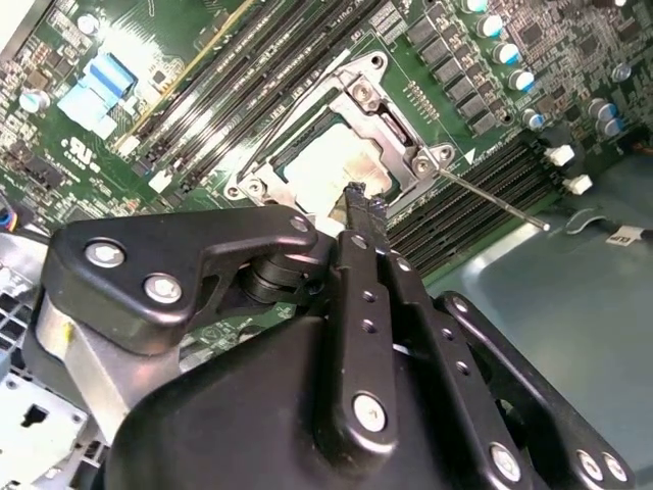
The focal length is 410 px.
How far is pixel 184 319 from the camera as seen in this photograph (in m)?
0.07

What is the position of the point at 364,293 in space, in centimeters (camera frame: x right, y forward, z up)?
(0.9, 9.4, -1.2)

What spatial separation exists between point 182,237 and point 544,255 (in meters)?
0.19

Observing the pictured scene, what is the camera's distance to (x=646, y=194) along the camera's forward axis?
18.3cm

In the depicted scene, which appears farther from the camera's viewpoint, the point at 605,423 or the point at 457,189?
the point at 457,189

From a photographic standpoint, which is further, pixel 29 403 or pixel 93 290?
pixel 29 403

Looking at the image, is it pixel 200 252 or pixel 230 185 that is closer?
pixel 200 252

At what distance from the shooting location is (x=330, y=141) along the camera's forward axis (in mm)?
189

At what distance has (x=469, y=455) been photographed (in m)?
0.07

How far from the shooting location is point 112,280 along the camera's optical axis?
0.07 meters

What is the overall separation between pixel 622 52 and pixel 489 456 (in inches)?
7.74

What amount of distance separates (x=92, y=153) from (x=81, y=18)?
60 mm

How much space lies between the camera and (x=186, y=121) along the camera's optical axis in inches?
7.39

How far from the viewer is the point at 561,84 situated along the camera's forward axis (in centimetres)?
18.5

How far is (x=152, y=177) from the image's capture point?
204 millimetres

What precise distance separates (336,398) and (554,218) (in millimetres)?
199

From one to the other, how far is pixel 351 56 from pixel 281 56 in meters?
0.03

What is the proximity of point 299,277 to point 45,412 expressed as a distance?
149 mm

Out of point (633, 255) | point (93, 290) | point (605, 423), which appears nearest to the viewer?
point (93, 290)

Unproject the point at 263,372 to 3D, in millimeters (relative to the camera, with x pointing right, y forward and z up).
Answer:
(-10, 69, -22)

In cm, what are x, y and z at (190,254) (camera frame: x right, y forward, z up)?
(-2.7, 8.1, -0.2)

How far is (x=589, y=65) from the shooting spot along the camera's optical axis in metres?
0.18

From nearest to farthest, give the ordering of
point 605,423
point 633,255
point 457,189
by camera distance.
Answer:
point 605,423 → point 633,255 → point 457,189
